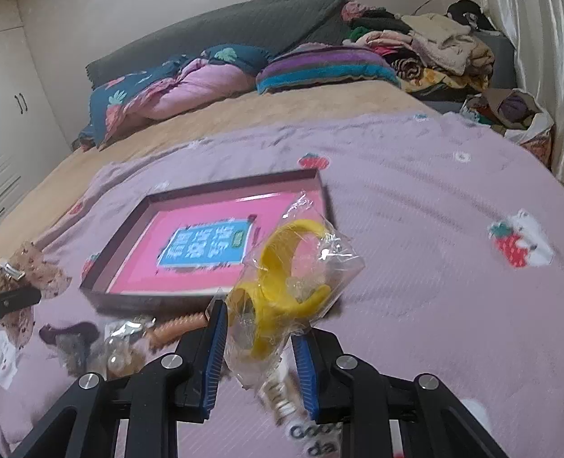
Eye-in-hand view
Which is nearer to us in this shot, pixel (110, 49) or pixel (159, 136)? pixel (159, 136)
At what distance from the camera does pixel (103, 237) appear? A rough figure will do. 430mm
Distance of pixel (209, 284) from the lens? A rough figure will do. 305mm
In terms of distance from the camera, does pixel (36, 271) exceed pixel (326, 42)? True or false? false
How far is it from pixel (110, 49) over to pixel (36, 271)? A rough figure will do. 2569mm
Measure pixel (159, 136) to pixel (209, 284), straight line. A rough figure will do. 910mm
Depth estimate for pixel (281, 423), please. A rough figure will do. 176mm
